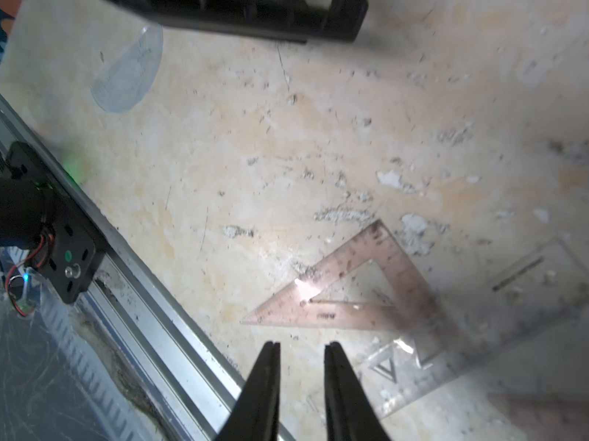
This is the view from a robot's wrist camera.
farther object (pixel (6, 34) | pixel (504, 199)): Pixel (6, 34).
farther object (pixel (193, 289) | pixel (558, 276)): Pixel (193, 289).
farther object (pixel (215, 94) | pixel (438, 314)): Pixel (215, 94).
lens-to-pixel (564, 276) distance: 5 inches.
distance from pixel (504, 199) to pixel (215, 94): 8 inches.
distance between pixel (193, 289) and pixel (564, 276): 9 inches.
